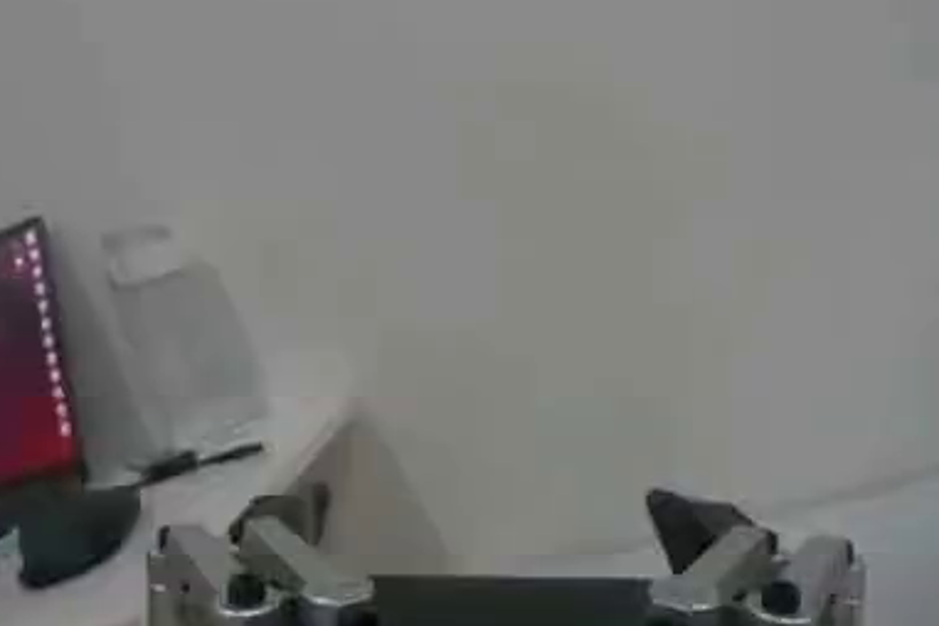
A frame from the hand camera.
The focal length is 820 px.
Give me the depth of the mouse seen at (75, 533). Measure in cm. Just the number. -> 52.1
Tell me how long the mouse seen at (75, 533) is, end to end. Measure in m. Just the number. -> 0.081
